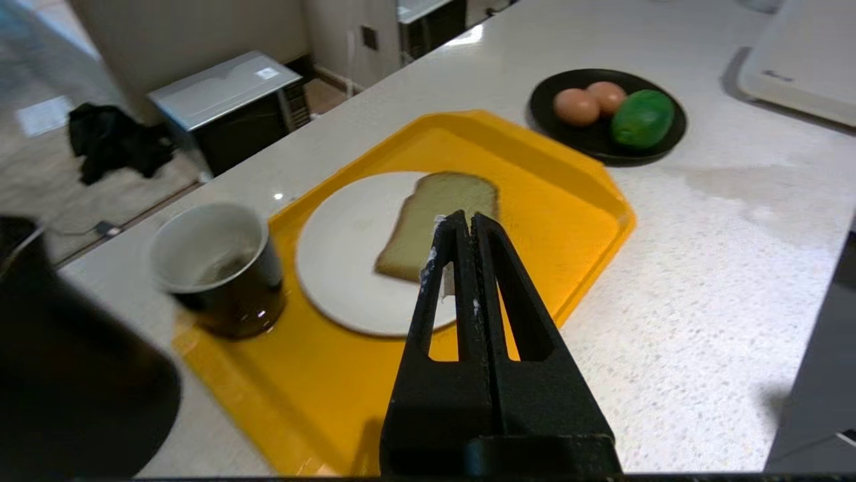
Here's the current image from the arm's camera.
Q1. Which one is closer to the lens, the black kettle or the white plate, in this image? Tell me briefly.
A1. Going with the black kettle.

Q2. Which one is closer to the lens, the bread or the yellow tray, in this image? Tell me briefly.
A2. Going with the yellow tray.

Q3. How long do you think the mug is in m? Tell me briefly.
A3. About 0.117 metres, I think.

